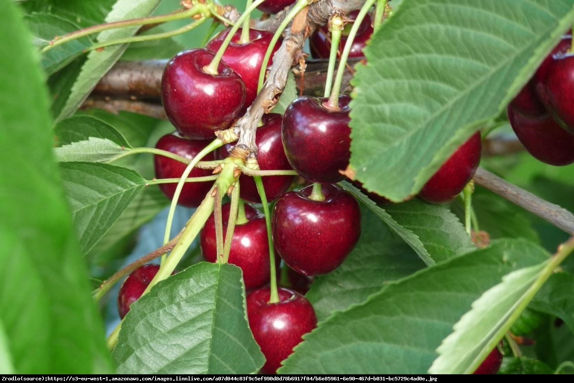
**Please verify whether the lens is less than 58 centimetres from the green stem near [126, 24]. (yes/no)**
Yes.

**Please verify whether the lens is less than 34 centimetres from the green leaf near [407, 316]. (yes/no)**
Yes.

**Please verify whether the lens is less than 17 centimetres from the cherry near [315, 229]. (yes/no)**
No.

